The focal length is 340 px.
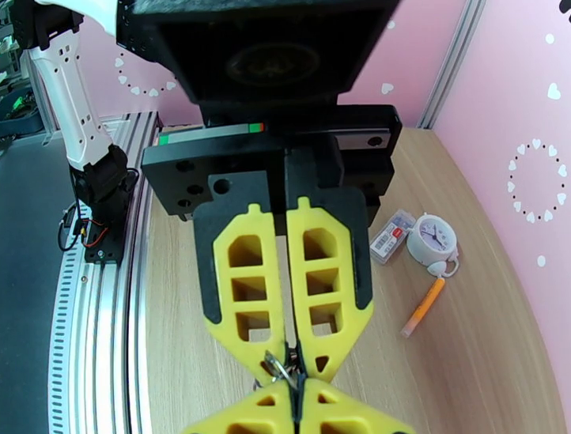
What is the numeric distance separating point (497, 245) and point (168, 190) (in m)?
0.70

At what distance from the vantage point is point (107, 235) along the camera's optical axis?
1.616 ft

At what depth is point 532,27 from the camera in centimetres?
44.8

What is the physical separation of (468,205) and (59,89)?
79.4 centimetres

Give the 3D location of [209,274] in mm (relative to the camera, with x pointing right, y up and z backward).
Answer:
(-24, -18, -100)

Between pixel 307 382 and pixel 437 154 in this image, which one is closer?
pixel 307 382

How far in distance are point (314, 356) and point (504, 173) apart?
721mm

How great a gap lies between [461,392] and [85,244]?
2.123 feet

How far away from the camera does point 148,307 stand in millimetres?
438

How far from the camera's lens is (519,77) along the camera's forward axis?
52.7cm

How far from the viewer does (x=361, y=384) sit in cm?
40.5

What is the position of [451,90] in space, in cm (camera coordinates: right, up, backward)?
(45.5, 35.5, -78.3)

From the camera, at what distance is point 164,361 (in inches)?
15.43

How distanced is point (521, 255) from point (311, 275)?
26.62 inches

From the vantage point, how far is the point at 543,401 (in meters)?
0.38

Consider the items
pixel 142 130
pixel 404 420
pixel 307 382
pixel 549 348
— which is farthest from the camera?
pixel 142 130

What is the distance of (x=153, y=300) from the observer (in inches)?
17.53

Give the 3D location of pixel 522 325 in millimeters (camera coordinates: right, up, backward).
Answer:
(457, -205, -487)

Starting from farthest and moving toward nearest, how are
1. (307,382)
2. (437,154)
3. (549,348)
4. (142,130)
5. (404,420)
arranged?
(437,154), (142,130), (549,348), (404,420), (307,382)

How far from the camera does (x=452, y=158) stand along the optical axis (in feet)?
2.63

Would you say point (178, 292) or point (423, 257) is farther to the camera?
point (423, 257)

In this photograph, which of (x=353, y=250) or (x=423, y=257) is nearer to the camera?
(x=353, y=250)

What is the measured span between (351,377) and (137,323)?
31.1cm
